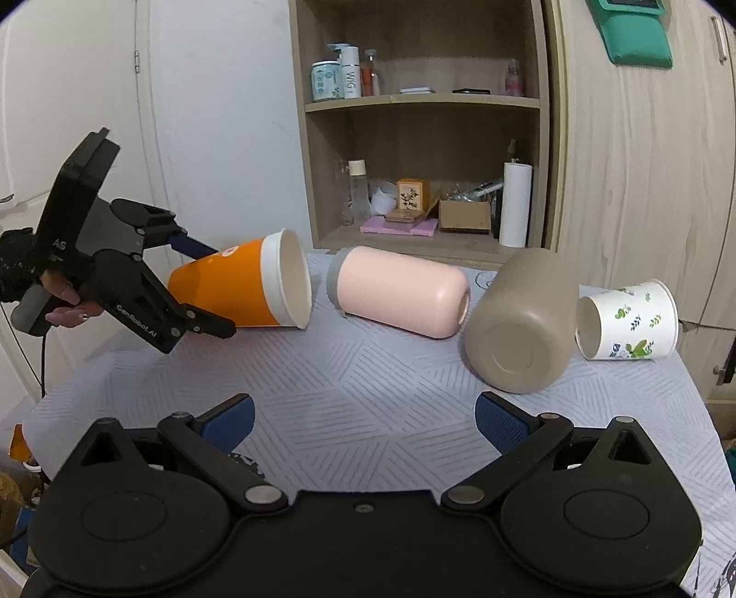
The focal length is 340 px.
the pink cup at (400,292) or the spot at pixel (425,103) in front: pink cup at (400,292)
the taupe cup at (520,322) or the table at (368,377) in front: taupe cup
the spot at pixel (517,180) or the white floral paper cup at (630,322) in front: white floral paper cup at (630,322)
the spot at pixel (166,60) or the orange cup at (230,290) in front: orange cup at (230,290)
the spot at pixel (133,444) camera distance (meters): 0.07
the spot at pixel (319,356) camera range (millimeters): 275
